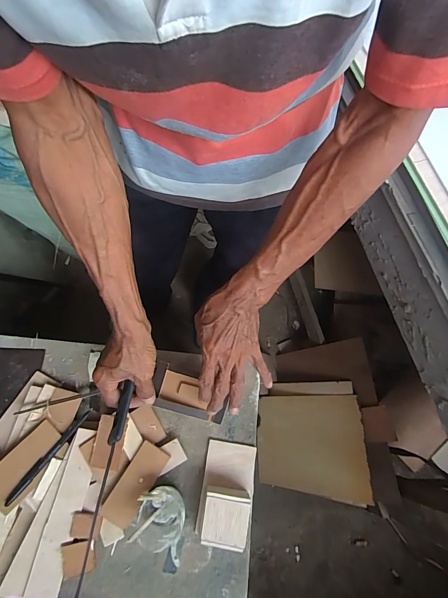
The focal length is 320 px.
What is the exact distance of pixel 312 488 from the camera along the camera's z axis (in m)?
0.865

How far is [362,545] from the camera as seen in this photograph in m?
0.960

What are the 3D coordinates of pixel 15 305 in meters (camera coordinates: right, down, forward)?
(-0.700, 0.022, 1.081)

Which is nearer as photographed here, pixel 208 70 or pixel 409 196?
pixel 208 70

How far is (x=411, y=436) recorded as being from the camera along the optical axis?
1.018 metres

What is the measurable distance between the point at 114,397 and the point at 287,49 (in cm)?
39.9

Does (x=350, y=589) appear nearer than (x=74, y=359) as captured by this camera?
No

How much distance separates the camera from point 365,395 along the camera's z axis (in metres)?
0.829

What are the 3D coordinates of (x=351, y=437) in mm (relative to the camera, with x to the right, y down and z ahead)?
(331, 359, 836)

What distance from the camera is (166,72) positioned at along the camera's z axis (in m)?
0.214

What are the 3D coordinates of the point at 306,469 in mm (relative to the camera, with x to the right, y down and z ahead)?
(229, 473, 891)

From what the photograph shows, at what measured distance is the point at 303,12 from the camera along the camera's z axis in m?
0.178

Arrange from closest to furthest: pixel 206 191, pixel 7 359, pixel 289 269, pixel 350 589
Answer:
pixel 289 269 < pixel 206 191 < pixel 7 359 < pixel 350 589

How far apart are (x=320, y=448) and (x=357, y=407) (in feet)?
0.521

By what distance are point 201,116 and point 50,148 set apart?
0.135 m

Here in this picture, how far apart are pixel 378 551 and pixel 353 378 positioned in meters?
0.566

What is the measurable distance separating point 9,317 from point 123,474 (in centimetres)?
86.1

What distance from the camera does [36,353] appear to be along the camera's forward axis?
0.519m

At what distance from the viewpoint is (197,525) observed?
1.514 ft

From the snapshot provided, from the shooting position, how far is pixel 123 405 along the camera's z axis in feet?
1.335

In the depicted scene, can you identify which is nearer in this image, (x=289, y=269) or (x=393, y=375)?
(x=289, y=269)

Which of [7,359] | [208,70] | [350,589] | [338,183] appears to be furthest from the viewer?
[350,589]

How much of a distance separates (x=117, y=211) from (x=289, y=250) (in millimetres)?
186
